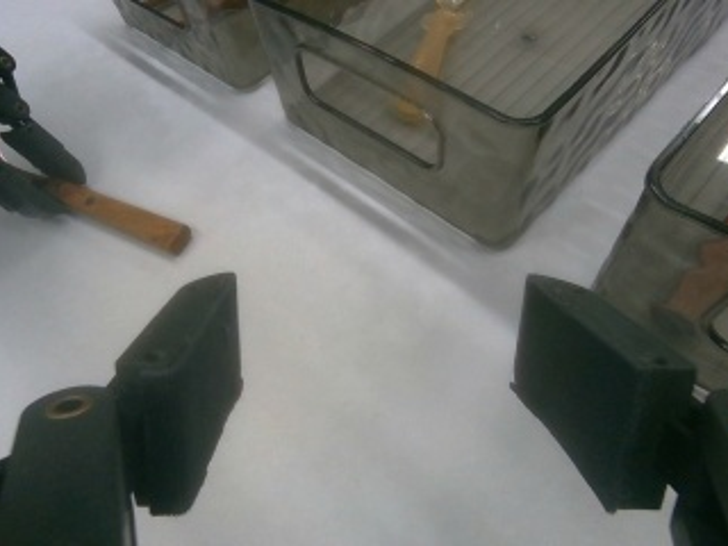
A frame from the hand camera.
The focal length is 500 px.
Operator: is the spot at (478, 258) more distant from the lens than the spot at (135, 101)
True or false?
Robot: false
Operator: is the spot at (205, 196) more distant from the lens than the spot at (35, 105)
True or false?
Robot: false
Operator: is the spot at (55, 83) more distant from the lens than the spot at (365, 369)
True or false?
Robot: true
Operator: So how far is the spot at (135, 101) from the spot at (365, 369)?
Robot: 234 mm
